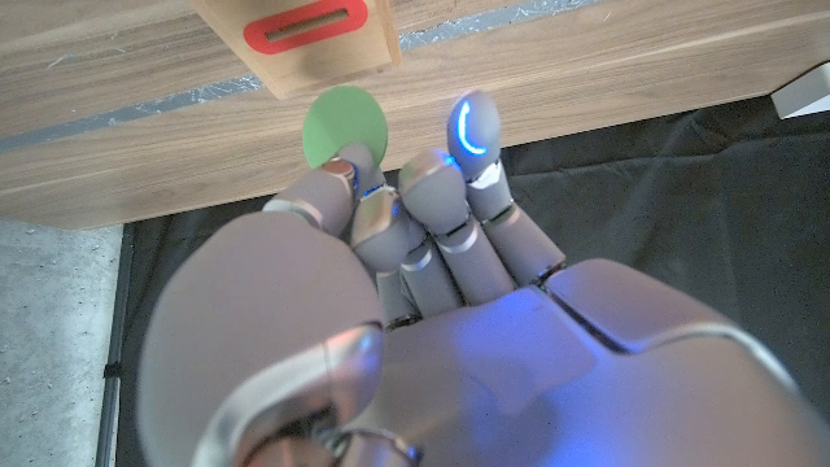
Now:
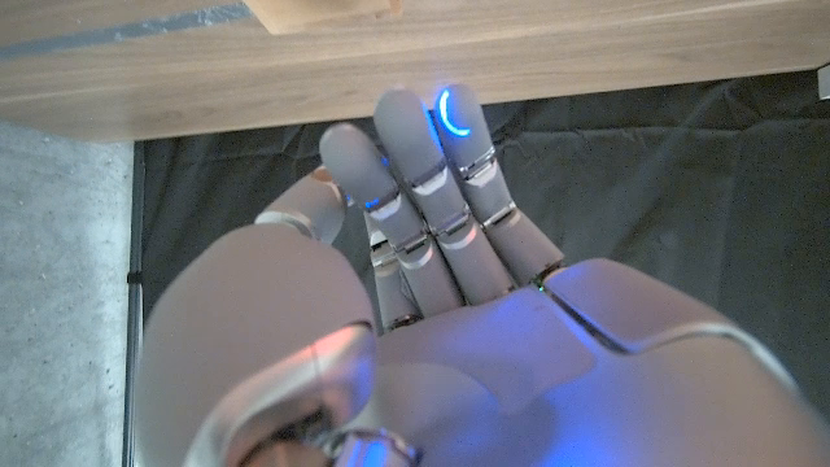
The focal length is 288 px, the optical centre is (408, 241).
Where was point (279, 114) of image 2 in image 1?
[271, 183]
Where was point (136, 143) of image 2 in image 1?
[126, 225]
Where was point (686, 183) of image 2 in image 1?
[678, 208]
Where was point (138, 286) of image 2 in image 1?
[115, 379]
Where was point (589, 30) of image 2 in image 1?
[561, 77]
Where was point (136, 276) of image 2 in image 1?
[115, 368]
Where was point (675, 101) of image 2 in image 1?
[648, 135]
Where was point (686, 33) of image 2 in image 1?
[648, 72]
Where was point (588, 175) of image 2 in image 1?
[581, 210]
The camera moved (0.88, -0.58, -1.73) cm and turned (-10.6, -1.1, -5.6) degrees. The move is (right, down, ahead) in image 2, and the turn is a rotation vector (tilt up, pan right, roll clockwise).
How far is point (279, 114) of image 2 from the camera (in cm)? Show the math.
In image 1: (271, 183)
Lens distortion: small, but non-square pixels can throw off triangulation
Estimated depth ≈ 48.2 cm
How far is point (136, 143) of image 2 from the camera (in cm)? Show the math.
In image 1: (126, 225)
Lens distortion: small
Without the rotation = (126, 225) rotated by (10.6, 1.1, 5.6) degrees = (132, 143)
Disparity in x = 132 − 136 = -4 px, too small to triangulate
Estimated depth ≈ 63.7 cm
